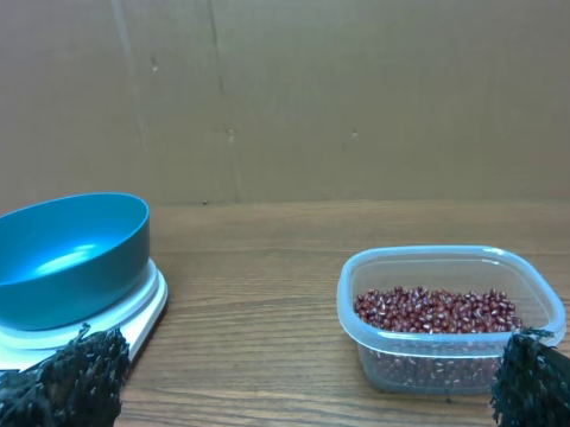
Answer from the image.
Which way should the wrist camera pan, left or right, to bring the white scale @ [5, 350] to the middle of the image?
Left
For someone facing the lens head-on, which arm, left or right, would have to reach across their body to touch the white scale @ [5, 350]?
Left
